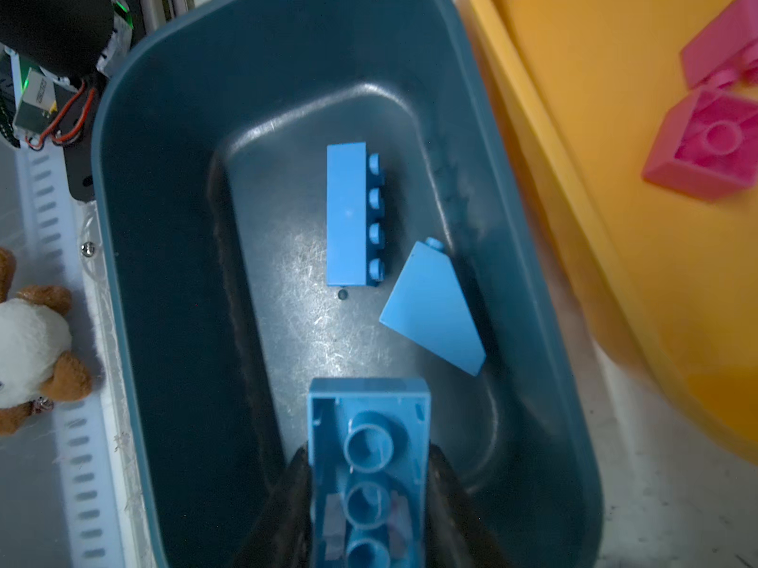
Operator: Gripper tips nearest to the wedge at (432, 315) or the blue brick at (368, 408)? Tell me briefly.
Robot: The answer is the blue brick.
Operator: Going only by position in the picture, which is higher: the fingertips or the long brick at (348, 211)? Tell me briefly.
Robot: In the picture, the long brick at (348, 211) appears higher than the fingertips.
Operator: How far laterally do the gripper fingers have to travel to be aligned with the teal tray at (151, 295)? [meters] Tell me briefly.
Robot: That's 0.10 m left.
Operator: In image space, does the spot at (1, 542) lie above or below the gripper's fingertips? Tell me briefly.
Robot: In the picture, the spot at (1, 542) is below the gripper's fingertips.
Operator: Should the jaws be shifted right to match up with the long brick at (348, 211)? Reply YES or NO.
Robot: NO.
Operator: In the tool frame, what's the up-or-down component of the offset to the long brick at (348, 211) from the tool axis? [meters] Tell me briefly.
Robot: Offset is 0.05 m up.
